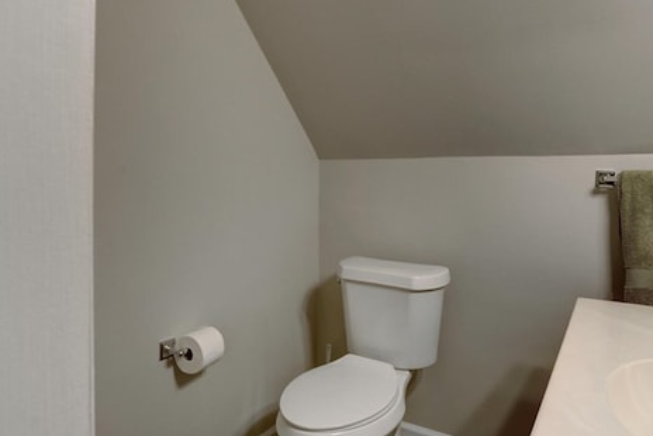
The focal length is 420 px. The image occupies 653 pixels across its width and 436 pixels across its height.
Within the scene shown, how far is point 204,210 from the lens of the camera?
1.58 m

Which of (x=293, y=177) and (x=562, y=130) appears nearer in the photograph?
(x=562, y=130)

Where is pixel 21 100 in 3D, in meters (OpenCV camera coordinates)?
(-0.26, -0.10, 0.36)

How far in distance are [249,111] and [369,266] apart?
2.70ft

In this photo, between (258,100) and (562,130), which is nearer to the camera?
(562,130)

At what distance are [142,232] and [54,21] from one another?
108 cm

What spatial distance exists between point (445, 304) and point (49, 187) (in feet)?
5.68

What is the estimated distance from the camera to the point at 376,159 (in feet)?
6.54

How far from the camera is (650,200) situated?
134 centimetres

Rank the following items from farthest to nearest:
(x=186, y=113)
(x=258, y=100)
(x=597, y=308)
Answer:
(x=258, y=100) → (x=186, y=113) → (x=597, y=308)

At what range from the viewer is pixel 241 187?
1.73 m

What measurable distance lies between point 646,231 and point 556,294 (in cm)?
40

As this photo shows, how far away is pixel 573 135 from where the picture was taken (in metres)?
1.48

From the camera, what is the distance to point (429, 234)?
6.17 ft

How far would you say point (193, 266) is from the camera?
1561 mm

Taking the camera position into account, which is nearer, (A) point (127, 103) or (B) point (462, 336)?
(A) point (127, 103)

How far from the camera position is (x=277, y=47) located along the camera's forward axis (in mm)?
1716

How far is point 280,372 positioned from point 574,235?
1404 millimetres

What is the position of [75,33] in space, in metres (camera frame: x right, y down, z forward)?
(-0.24, -0.18, 0.40)

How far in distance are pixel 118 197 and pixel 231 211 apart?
47 cm

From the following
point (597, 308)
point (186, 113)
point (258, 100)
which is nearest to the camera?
point (597, 308)

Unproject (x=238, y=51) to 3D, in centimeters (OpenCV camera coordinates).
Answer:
(-35, -68, 166)

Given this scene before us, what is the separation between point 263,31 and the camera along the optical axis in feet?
5.52
